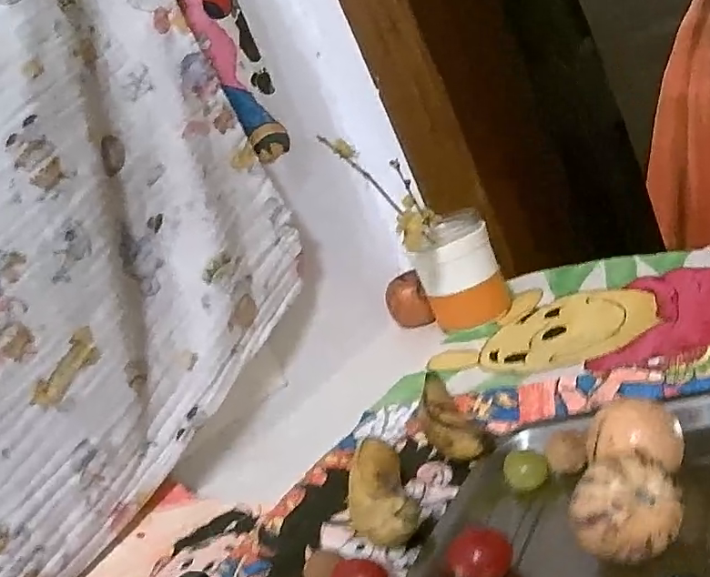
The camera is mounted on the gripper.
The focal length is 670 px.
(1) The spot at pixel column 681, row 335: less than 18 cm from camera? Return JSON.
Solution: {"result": false}
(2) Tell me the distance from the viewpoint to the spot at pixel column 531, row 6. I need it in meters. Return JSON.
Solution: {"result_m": 0.806}
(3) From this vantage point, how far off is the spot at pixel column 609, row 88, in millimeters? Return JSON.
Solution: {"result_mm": 792}
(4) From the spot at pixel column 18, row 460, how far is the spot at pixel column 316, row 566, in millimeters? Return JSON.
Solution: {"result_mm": 251}
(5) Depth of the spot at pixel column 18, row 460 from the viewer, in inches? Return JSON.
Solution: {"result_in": 17.8}
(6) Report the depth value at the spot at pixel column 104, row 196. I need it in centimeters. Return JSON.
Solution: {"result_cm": 54.2}
